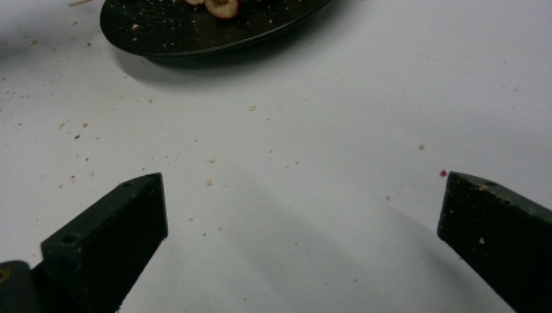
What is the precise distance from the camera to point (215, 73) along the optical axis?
7.51 inches

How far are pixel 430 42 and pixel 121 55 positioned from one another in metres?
0.226

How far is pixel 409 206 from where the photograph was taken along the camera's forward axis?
0.379 ft

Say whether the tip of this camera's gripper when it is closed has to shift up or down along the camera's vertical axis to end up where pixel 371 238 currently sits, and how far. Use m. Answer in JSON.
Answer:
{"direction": "down", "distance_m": 0.026}

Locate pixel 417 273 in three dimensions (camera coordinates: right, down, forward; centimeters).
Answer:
(5.1, 4.2, 10.1)

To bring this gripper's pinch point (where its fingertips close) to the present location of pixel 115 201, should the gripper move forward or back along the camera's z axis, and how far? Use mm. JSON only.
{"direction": "back", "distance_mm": 42}

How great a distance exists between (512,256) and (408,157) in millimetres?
69

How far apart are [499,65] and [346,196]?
0.366 ft

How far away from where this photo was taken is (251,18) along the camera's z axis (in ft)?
0.650

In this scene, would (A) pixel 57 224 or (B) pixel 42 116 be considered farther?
(B) pixel 42 116

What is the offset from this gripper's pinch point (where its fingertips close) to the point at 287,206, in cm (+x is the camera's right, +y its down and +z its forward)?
(-0.4, 1.6, 1.4)

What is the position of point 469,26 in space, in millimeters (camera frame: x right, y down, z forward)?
(117, -78, 169)

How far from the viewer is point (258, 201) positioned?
0.130 meters

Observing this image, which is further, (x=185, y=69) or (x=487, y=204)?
(x=185, y=69)

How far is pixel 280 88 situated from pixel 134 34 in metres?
0.122

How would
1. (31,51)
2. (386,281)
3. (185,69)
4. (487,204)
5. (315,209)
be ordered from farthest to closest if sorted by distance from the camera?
(31,51), (185,69), (315,209), (386,281), (487,204)

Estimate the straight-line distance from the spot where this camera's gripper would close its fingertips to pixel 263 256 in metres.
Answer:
0.037

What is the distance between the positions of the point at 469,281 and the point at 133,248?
108 millimetres

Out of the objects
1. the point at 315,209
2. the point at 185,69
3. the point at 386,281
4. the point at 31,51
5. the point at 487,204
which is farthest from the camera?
the point at 31,51

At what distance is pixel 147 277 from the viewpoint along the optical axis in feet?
0.391

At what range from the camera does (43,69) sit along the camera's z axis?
23.8cm

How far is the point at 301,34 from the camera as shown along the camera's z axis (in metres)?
0.197

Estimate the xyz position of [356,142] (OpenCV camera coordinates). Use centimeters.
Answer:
(3.9, -0.7, 13.8)

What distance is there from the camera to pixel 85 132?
0.181 metres

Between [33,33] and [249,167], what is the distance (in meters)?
0.301

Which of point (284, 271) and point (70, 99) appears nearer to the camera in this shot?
point (284, 271)

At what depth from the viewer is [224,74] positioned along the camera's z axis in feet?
0.616
